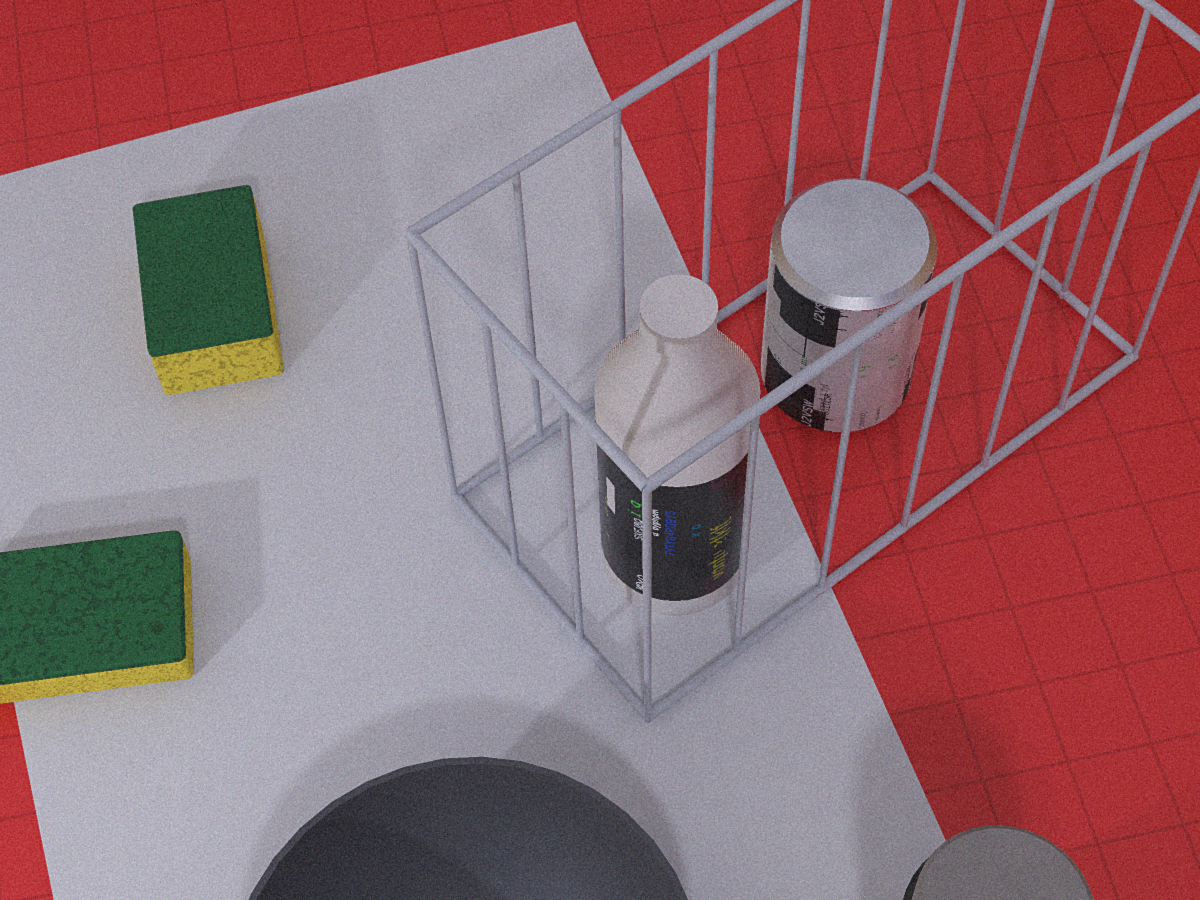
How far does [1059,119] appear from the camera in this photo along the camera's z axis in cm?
106.2

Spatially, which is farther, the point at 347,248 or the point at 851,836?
the point at 347,248

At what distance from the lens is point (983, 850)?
70.8cm

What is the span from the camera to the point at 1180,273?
1.008 m

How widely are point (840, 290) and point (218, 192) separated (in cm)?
32.7

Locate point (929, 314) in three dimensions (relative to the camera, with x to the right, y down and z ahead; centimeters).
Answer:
(16.5, -6.8, 99.8)

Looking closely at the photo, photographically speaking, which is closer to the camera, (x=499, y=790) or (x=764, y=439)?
(x=499, y=790)

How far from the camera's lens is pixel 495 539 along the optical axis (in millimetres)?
930

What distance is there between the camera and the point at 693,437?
2.594 feet

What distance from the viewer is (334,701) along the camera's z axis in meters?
0.895

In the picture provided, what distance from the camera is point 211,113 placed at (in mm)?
1078

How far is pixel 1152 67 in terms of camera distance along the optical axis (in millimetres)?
1079

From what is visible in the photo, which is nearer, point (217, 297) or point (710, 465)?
point (710, 465)

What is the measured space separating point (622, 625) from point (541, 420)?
0.354 feet

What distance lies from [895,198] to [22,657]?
441 millimetres

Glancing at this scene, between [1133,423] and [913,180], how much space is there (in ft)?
0.574

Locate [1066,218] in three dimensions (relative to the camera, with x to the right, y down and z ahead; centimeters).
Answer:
(24.1, -12.0, 102.7)
